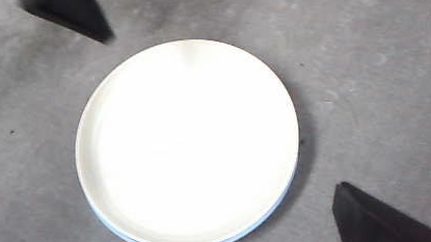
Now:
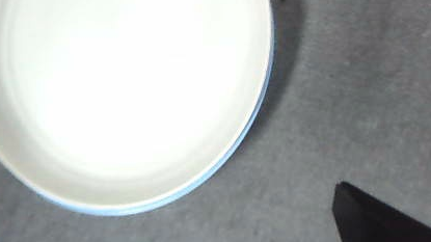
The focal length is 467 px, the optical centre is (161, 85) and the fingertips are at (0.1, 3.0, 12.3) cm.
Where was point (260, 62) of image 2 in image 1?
[287, 164]
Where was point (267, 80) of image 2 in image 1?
[289, 183]
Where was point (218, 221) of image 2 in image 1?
out of view
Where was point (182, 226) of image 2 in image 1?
out of view
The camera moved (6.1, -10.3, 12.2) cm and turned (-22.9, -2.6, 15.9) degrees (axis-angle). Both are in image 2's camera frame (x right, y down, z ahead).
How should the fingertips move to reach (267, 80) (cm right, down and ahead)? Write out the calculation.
Match in image 1: (289, 183)
Lens distortion: small
With the camera's turn undone = (289, 183) rotated by (22.9, 2.6, -15.9) degrees = (310, -47)
Disparity in y = -47 - 80 = -127 px
Pixels from centre = -47 - 85 = -132 px
Depth = (focal length * move down - pixels from centre * move ahead) / disparity = (467 * (-10.3) - (-132) * 12.2) / (-127) = (-4810.1 - (-1610.4)) / (-127) = -3199.7 / (-127) = 25.2 cm
Right of the camera = (x - centre x) * depth / focal length = (267 - 161) * 25.2 / 467 = 5.7 cm
Down from the camera = (y - centre y) * depth / focal length = (80 - 85) * 25.2 / 467 = -0.3 cm
From the fingertips = (right, down, depth) - fingertips = (5.7, -0.3, 25.2) - (0.1, 3.0, 12.3) = (5.6, -3.3, 12.9) cm
Would closing now pinch that exact spot? no
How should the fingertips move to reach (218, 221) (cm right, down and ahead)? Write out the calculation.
Match in image 1: out of view, so can't triangulate
Depth ≈ 27.7 cm
Right of the camera = (x - centre x) * depth / focal length = (218 - 161) * 27.7 / 467 = 3.4 cm
Down from the camera = (y - centre y) * depth / focal length = (221 - 85) * 27.7 / 467 = 8.1 cm
From the fingertips = (right, down, depth) - fingertips = (3.4, 8.1, 27.7) - (0.1, 3.0, 12.3) = (3.3, 5.1, 15.4) cm
Would closing now pinch that exact spot? no
